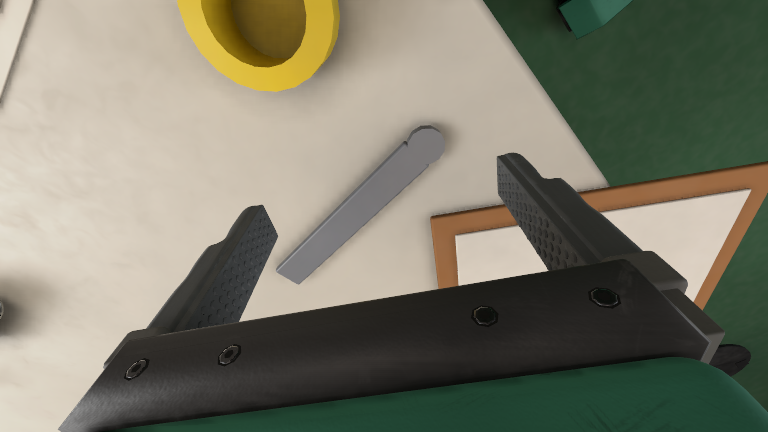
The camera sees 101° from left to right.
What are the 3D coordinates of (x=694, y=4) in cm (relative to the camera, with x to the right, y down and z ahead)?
(89.6, -61.0, 91.2)

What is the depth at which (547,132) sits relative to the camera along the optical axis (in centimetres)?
30.3

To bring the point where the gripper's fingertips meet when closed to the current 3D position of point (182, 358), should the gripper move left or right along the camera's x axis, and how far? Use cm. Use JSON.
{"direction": "left", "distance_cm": 3.9}

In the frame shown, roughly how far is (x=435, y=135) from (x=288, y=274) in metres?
0.235

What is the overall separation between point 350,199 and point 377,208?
30 millimetres

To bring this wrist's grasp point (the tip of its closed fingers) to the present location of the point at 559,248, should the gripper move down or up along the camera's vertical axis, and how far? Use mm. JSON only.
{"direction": "down", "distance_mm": 18}

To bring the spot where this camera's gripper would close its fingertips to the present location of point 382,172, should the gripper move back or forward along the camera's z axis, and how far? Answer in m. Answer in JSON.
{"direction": "forward", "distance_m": 0.158}

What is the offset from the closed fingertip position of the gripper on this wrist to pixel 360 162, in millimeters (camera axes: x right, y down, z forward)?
(-21, -45, 162)

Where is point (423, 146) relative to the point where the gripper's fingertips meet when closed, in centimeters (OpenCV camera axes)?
(3.9, -5.7, 14.5)

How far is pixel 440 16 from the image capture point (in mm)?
249

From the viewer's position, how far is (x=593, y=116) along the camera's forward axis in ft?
3.549

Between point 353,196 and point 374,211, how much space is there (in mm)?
28

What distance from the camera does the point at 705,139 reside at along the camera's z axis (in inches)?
44.79

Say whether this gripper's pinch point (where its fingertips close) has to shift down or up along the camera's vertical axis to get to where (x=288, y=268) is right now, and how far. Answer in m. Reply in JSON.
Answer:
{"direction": "down", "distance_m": 0.071}

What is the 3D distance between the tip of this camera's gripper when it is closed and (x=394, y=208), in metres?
0.193

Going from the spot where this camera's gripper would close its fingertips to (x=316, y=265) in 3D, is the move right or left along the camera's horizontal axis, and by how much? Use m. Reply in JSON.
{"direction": "left", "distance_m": 0.078}

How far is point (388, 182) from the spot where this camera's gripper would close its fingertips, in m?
0.166

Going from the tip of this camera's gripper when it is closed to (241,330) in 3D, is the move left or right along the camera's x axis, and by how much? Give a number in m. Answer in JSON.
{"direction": "left", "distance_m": 0.029}

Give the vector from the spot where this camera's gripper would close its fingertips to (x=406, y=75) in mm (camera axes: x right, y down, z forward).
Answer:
(21, -113, 120)

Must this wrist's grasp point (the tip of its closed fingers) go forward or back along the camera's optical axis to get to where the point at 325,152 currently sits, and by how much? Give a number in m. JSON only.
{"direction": "forward", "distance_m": 0.156}
